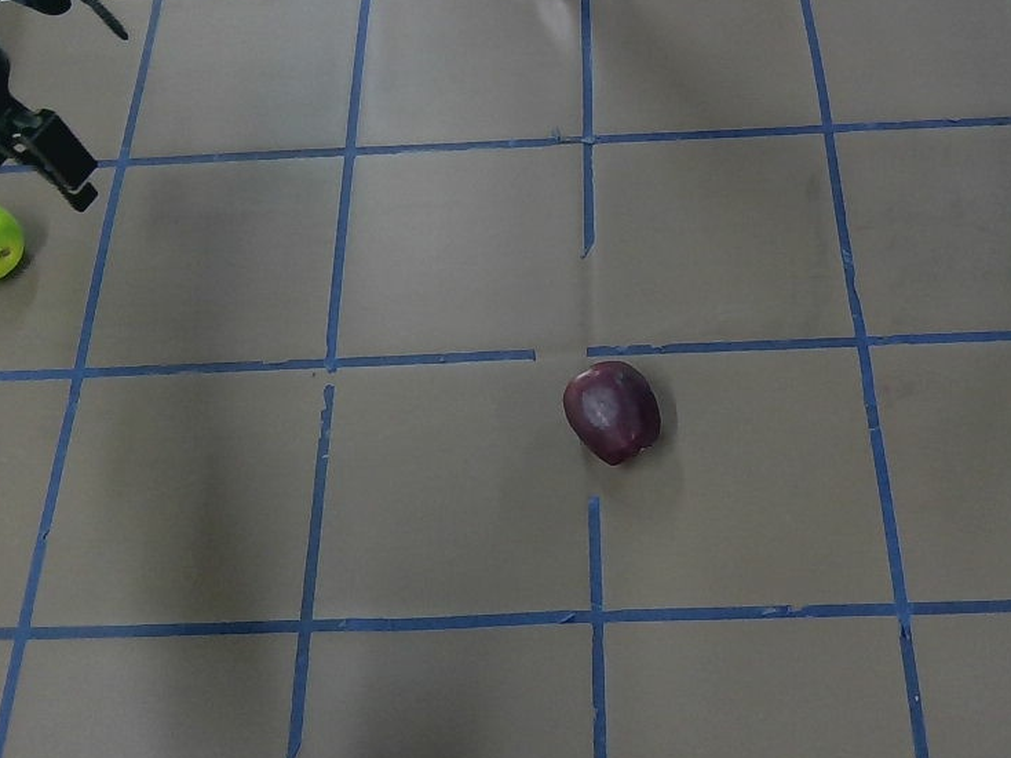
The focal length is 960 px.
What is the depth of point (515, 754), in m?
0.746
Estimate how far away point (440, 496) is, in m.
0.835
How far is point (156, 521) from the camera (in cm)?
83.9
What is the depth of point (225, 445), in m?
0.867
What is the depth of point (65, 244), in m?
0.965
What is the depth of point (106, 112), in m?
1.038
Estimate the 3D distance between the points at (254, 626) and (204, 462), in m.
0.158
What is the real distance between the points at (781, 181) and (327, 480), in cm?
51.9
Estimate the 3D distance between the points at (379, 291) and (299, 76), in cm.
28.9
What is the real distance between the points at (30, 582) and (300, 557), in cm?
23.4
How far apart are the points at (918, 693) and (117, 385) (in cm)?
74.9
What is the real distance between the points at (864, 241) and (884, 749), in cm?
45.0
